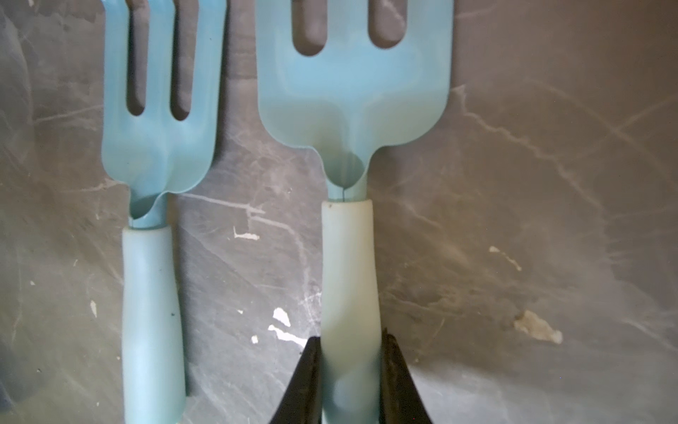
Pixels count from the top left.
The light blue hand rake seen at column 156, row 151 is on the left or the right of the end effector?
left

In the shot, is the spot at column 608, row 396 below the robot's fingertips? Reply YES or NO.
YES

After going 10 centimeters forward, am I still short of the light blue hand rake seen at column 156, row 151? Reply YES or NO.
NO

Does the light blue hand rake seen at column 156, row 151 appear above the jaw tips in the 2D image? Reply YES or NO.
YES

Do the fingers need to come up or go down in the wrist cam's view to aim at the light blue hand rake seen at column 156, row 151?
up

